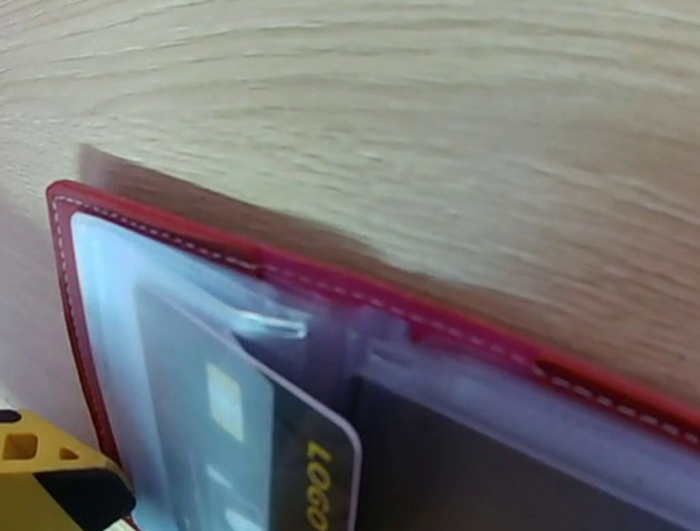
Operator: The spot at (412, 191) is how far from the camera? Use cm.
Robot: 7.3 cm
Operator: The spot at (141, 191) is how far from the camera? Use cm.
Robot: 10.5 cm
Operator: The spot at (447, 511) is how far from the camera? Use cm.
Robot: 7.8 cm
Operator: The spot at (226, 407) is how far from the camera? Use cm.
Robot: 9.0 cm
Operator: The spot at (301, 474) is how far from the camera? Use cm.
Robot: 8.1 cm
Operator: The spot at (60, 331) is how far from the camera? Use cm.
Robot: 14.5 cm
